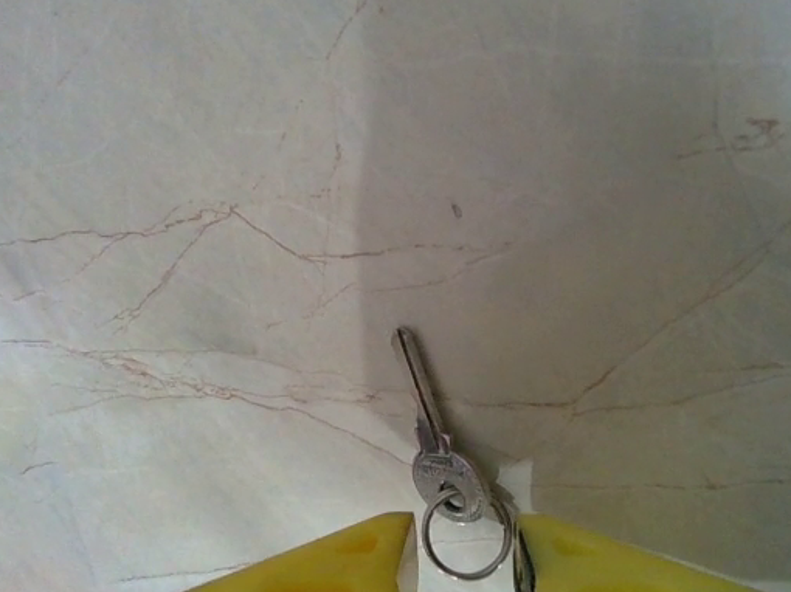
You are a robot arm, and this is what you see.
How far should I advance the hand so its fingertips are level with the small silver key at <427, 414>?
0.014m

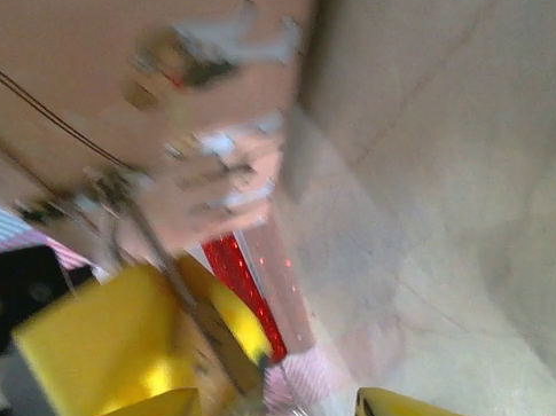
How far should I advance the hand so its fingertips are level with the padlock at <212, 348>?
0.024m

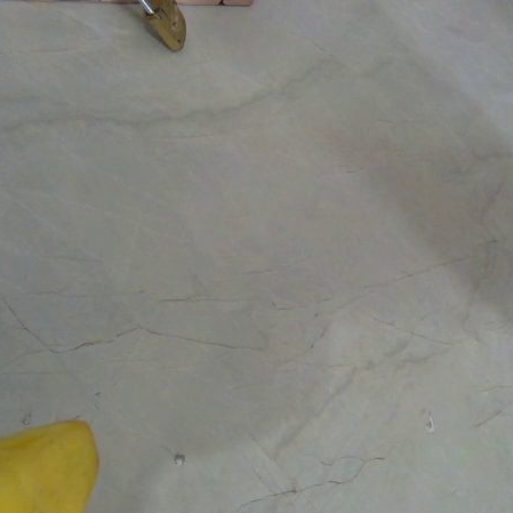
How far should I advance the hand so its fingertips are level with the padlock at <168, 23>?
0.234m

